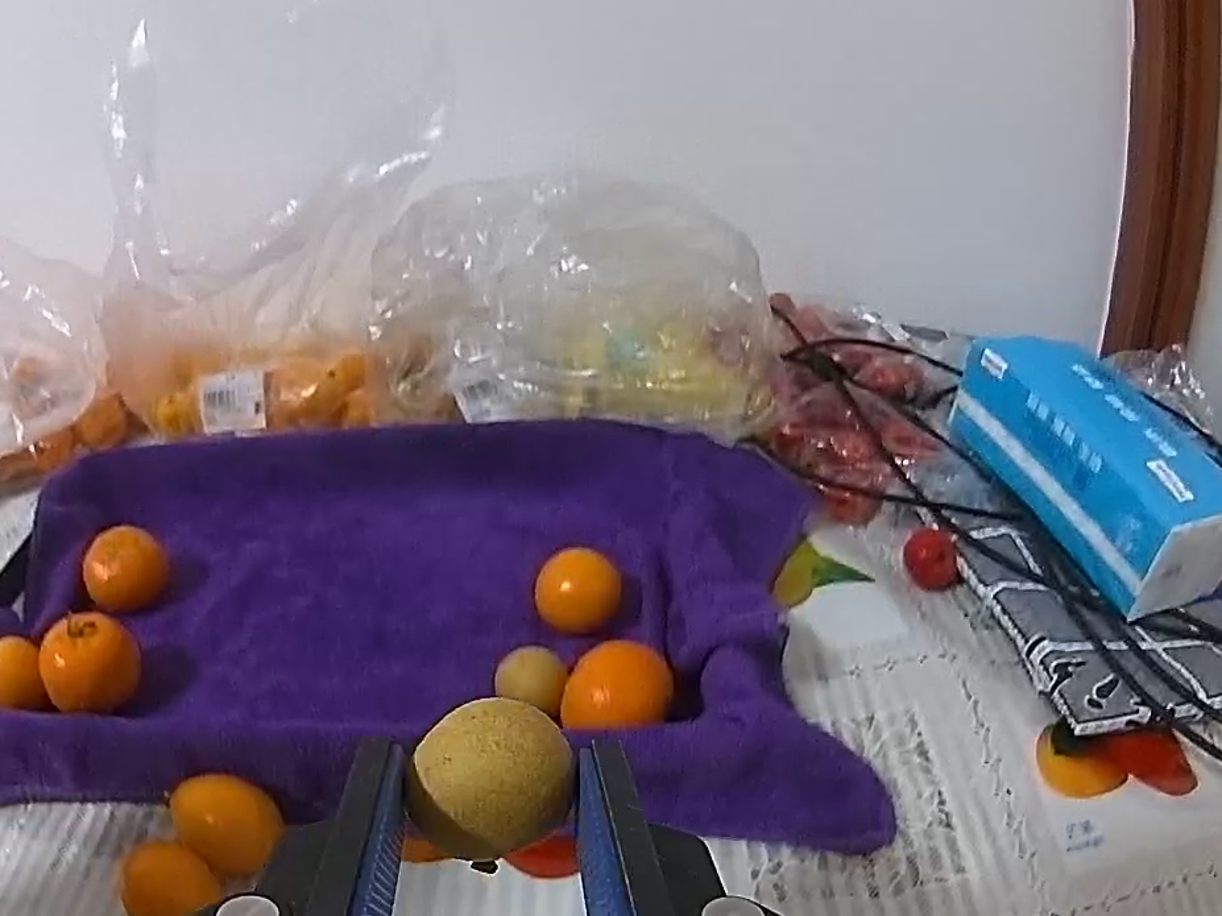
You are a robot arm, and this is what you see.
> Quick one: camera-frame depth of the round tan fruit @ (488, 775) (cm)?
11.2
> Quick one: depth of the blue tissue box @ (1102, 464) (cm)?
27.9
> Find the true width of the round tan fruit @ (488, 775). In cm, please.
2.6
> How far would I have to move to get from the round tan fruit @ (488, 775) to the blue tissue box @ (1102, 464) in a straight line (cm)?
32.2
